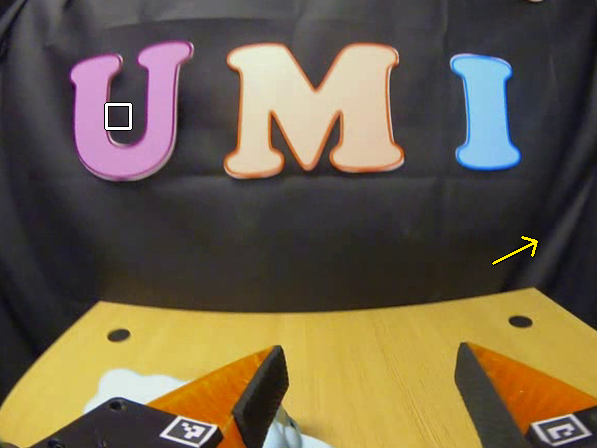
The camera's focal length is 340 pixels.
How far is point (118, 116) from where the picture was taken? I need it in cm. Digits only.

58.0

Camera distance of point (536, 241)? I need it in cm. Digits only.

66.2

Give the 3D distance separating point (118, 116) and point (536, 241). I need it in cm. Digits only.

101.8

